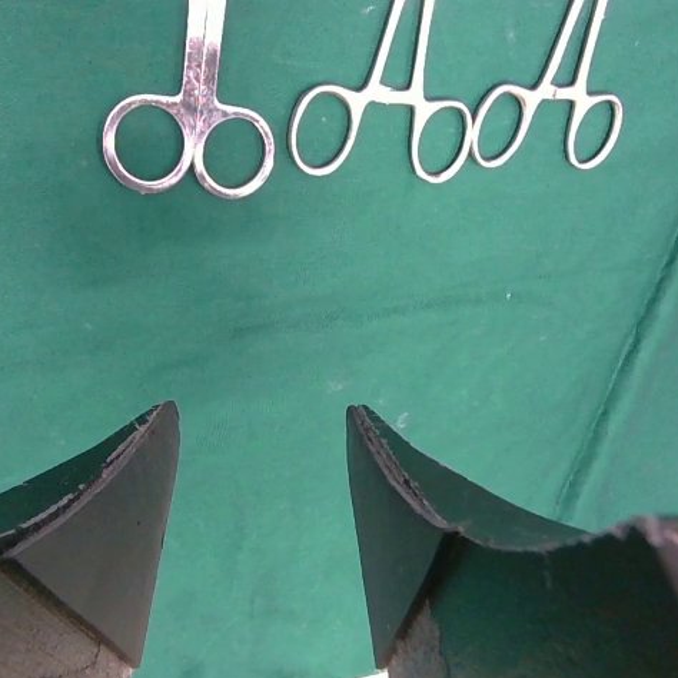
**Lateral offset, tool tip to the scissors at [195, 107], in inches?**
left 0.9in

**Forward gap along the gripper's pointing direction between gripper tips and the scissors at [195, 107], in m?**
about 0.080m

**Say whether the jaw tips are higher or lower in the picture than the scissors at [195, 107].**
lower

